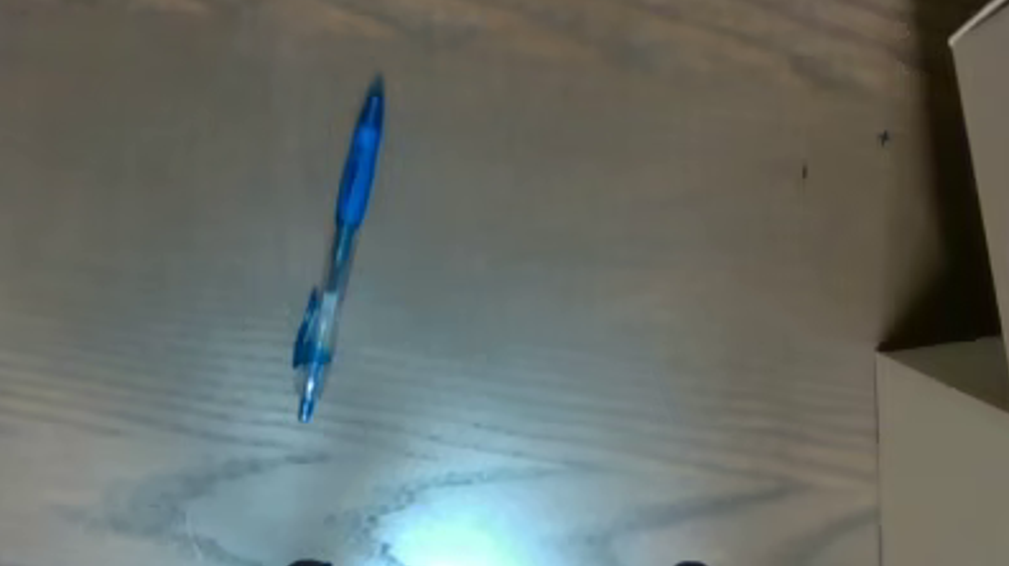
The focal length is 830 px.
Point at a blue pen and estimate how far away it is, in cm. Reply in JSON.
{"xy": [314, 345], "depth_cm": 35.4}
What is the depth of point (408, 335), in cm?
36.1
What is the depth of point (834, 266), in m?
0.370
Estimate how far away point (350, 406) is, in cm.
36.5
